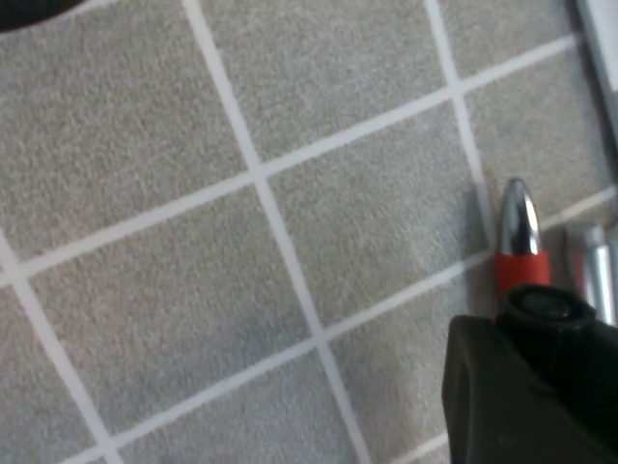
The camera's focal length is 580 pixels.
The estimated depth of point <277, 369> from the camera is 12.2 cm.
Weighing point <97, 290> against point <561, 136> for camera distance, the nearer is point <97, 290>.
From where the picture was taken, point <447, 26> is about 12.0 cm away.
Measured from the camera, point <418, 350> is 13.2 cm away.
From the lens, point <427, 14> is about 11.8 cm away.
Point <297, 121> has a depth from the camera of 11.4 cm.
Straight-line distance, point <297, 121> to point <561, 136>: 6.3 cm.
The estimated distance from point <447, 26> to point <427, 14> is 0.5 cm.
